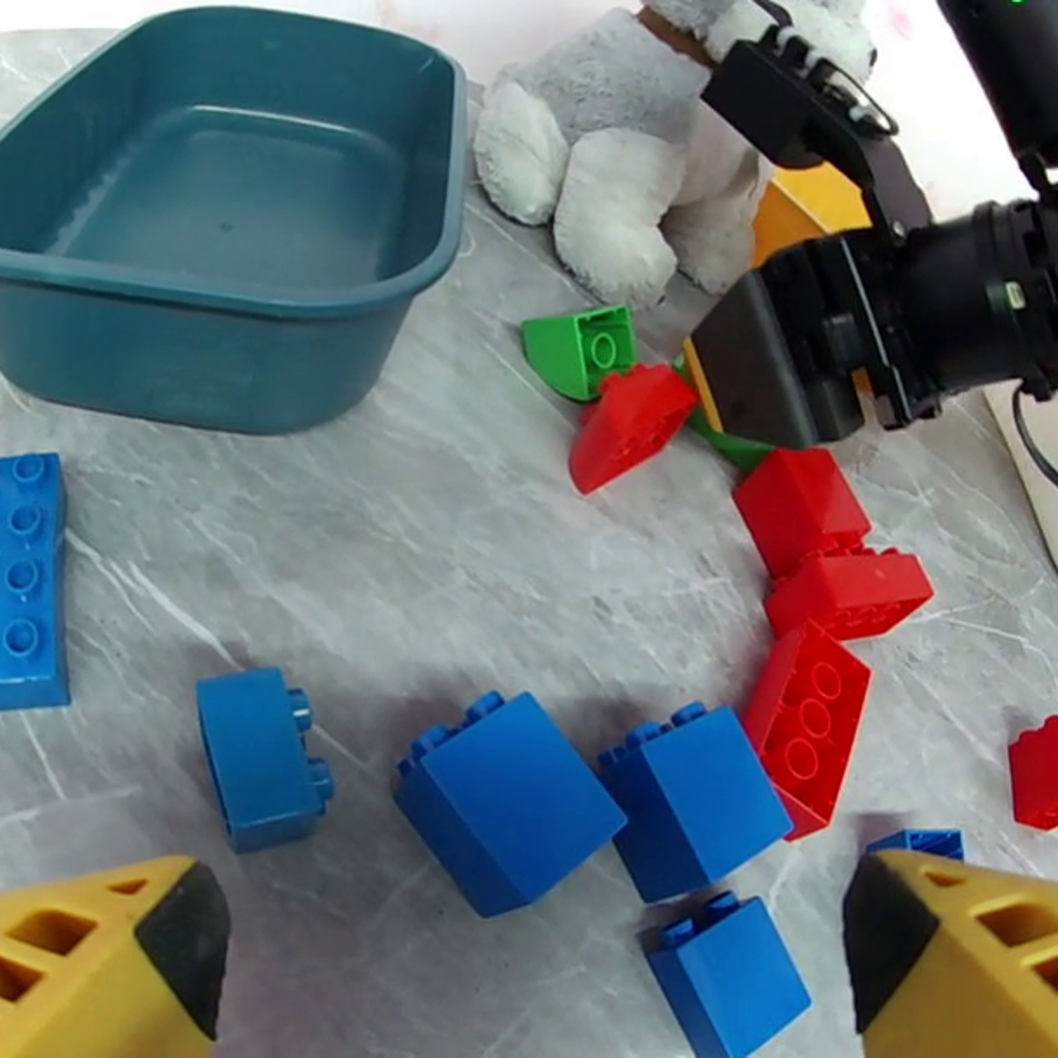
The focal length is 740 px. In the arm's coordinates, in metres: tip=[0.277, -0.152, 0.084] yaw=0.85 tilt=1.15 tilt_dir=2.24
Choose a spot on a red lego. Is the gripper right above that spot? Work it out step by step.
Red lego: pixel (1050, 757)
Going straight down, the gripper lands at: (418, 942)
Gap right in the picture ≈ 0.255 m
Gap up in the picture ≈ 0.056 m
Picture right, in the arm's axes = (cos(yaw), sin(yaw)) = (cos(0.85), sin(0.85)) = (0.660, 0.751)
Picture up, in the arm's axes = (-sin(yaw), cos(yaw)) = (-0.751, 0.660)
Move = gap right · picture right + gap up · picture up = 0.255 · (0.660, 0.751) + 0.056 · (-0.751, 0.660) = (0.126, 0.228) m
New position = tip + move = (0.277, -0.152) + (0.126, 0.228) = (0.403, 0.076) m
Distance to move = √(0.126² + 0.228²) = 0.260 m
Lined up (within 0.02 m)? 0.260 ≥ 0.02, so no
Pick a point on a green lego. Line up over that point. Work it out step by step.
Green lego: pixel (576, 350)
Going straight down, the gripper lands at: (418, 942)
Gap right in the picture ≈ 0.035 m
Gap up in the picture ≈ 0.194 m
Picture right, in the arm's axes = (cos(yaw), sin(yaw)) = (cos(0.85), sin(0.85)) = (0.660, 0.751)
Picture up, in the arm's axes = (-sin(yaw), cos(yaw)) = (-0.751, 0.660)
Move = gap right · picture right + gap up · picture up = 0.035 · (0.660, 0.751) + 0.194 · (-0.751, 0.660) = (-0.123, 0.154) m
New position = tip + move = (0.277, -0.152) + (-0.123, 0.154) = (0.154, 0.002) m
Distance to move = √((-0.123)² + 0.154²) = 0.197 m
Already lined up (within 0.02 m)? 0.197 ≥ 0.02, so no
